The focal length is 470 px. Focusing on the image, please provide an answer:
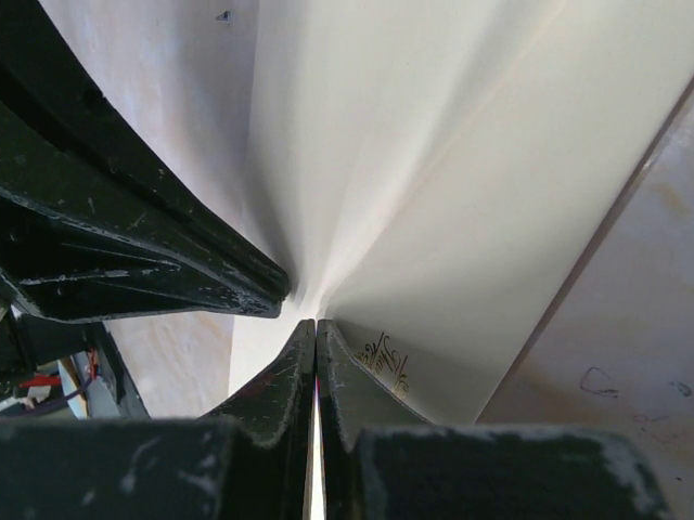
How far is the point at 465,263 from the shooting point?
10.3 centimetres

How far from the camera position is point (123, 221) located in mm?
123

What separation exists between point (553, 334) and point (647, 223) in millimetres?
28

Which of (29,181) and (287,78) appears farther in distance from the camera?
(287,78)

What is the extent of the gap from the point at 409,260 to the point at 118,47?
21.0 centimetres

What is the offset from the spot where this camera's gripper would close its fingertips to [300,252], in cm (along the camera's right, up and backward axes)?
(-0.6, 2.4, -0.5)

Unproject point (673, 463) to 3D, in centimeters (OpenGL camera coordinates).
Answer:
(5.6, -3.5, -8.1)

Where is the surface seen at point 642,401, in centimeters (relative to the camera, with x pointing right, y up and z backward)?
(5.1, -2.5, -8.3)

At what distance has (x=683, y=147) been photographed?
0.069 meters

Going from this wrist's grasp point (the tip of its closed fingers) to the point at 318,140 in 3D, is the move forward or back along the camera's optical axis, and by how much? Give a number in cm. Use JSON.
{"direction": "back", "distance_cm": 1.8}

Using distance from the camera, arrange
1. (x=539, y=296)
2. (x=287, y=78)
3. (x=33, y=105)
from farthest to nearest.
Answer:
(x=287, y=78) > (x=33, y=105) > (x=539, y=296)

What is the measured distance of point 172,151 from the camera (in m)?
0.216

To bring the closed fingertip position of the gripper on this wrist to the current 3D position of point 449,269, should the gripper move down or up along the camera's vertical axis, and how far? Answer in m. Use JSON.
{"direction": "up", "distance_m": 0.019}

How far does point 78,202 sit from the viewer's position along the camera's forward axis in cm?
11.6

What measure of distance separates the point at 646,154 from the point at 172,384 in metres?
0.333

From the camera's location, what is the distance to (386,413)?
0.078m

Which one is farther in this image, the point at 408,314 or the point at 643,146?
the point at 408,314

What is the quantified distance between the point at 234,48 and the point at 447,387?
0.123 m

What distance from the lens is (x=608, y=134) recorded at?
0.075 meters

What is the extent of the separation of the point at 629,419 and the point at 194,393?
0.268 m

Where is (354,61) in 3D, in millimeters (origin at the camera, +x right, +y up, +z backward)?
(2, 48, -112)

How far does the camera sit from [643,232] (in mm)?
76

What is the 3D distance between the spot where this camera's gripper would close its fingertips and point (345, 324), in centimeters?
1.0

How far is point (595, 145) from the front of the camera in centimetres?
7.7

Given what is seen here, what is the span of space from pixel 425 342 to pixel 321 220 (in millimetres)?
47

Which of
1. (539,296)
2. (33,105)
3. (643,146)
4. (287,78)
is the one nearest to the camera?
(643,146)

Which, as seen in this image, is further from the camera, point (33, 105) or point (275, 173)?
point (275, 173)
